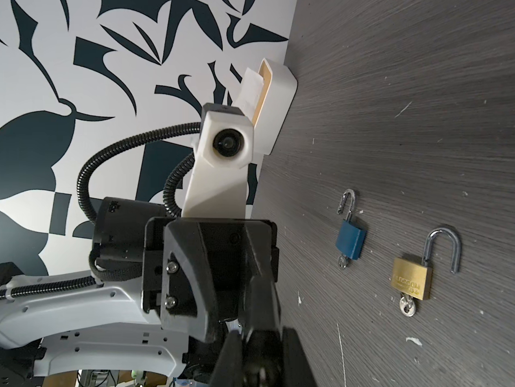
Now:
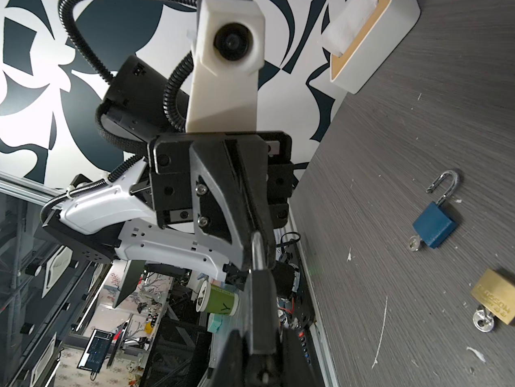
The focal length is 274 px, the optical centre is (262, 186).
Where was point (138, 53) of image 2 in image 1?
[55, 168]
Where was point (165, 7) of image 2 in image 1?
[78, 121]
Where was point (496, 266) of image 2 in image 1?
[401, 253]
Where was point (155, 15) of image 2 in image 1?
[68, 131]
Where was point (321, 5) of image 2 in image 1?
[222, 93]
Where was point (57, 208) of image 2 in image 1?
moved
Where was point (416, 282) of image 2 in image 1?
[354, 297]
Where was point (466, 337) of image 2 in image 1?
[402, 329]
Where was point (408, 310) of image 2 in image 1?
[356, 328]
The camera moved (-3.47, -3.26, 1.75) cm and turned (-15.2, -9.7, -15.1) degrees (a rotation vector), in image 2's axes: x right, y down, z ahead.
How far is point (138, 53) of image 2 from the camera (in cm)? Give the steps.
Match in image 1: (55, 168)
Lens distortion: small, but non-square pixels can throw off triangulation
Depth by eye ~ 62.8 cm
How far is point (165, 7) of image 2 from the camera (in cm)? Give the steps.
Match in image 1: (78, 121)
Lens distortion: small, but non-square pixels can throw off triangulation
Depth by eye ~ 59.3 cm
